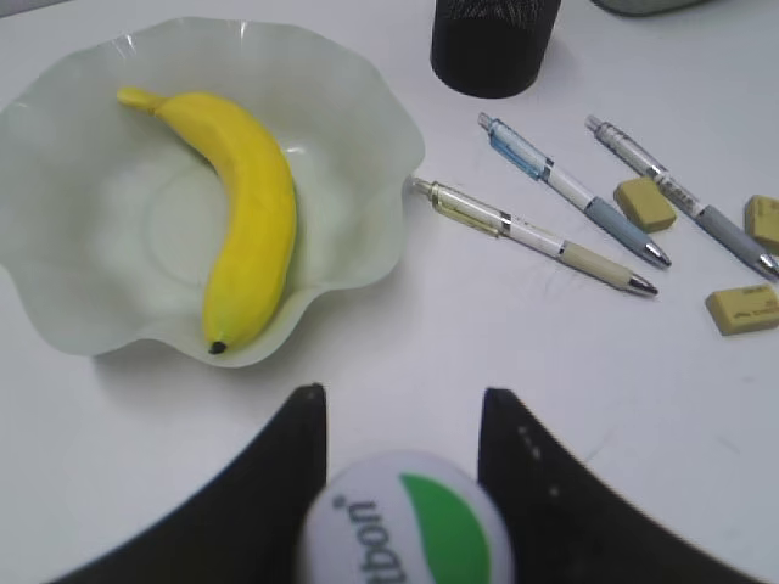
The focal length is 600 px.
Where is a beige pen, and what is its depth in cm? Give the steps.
Position in the image: (453, 203)
Edge pixels: (413, 186), (655, 294)
Size in the image = sqrt((655 - 413)^2 + (294 - 186)^2) = 265 px
Real size ≈ 14.6 cm
Distance = focal length * real size / size in the image = 600 * 14.6 / 265 = 33.1 cm
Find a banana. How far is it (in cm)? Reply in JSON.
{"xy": [247, 276], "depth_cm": 26.1}
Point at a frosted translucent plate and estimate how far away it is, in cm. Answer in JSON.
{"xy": [115, 212], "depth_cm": 33.4}
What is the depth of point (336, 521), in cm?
8.0
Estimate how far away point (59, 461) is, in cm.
26.3
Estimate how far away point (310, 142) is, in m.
0.362
